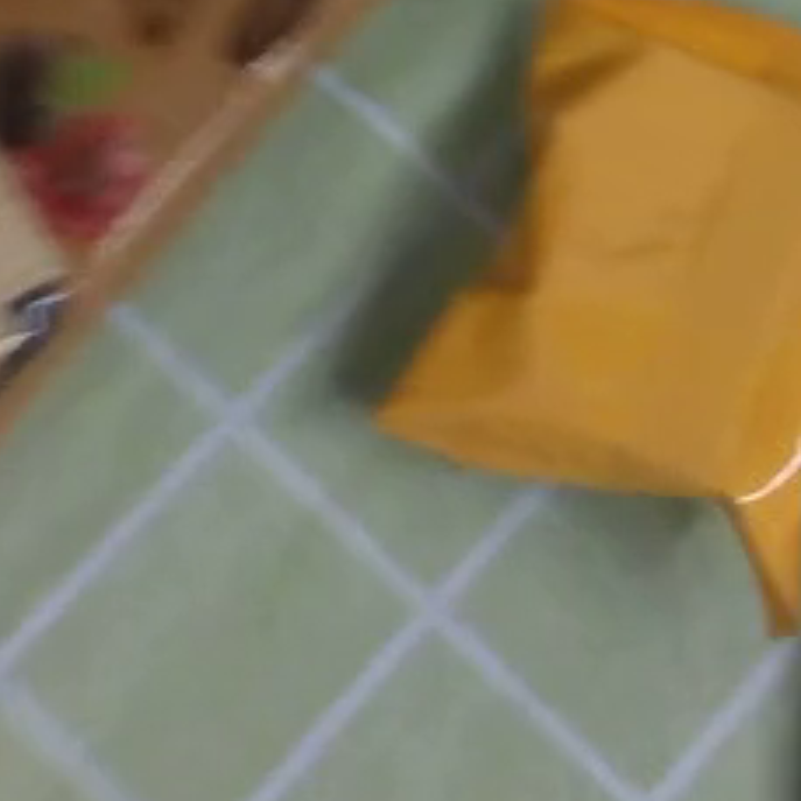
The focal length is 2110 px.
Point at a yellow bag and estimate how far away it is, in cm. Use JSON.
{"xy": [655, 341], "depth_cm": 30.2}
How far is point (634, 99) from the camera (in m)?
0.32
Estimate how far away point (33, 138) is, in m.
0.32
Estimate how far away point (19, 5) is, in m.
0.33
